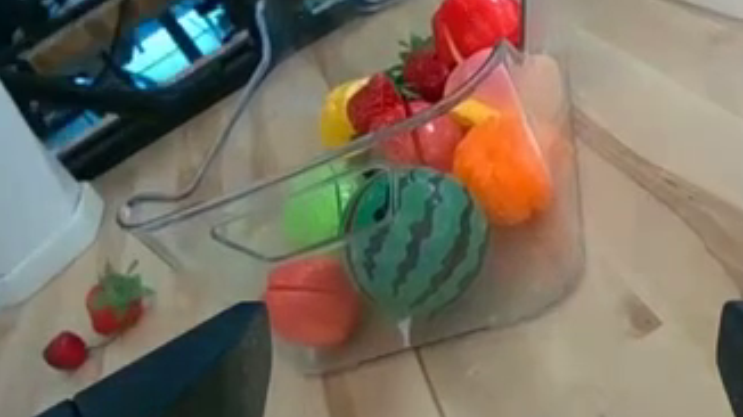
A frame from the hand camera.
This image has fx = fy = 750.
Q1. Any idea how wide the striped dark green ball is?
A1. I'd put it at 5.7 centimetres.

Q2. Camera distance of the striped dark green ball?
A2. Its depth is about 28.7 centimetres.

